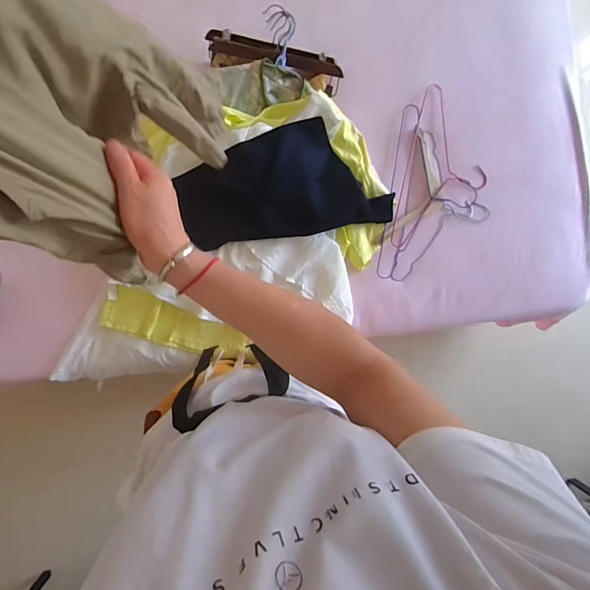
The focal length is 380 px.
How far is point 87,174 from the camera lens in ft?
1.015

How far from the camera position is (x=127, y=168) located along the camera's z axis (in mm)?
345

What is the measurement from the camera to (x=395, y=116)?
946 mm

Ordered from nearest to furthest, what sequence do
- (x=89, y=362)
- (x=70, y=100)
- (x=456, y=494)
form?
(x=456, y=494)
(x=70, y=100)
(x=89, y=362)

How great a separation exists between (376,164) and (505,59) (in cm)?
38.4

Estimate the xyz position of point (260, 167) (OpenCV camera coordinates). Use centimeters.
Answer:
(-7.8, -28.6, 84.4)

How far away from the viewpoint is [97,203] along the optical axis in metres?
0.307

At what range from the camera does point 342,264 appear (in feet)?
2.944

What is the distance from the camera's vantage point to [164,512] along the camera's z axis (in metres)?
0.265

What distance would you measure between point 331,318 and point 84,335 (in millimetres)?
773

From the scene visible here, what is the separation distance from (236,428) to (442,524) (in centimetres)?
18.6

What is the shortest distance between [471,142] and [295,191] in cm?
48.2

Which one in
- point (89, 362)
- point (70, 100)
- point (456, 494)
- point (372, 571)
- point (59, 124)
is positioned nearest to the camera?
point (372, 571)

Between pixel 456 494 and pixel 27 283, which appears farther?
pixel 27 283

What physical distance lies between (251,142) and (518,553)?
817mm

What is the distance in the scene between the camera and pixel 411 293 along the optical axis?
975mm

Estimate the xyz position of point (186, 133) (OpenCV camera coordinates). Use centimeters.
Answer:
(-15.0, -22.3, 51.8)

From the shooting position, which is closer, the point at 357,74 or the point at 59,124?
the point at 59,124

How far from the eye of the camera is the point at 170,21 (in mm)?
950

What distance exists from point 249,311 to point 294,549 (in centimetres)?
19.5

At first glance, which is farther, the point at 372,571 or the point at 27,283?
the point at 27,283

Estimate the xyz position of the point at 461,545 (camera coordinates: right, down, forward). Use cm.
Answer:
(9.1, 13.7, 21.2)

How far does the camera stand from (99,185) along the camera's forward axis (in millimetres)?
319
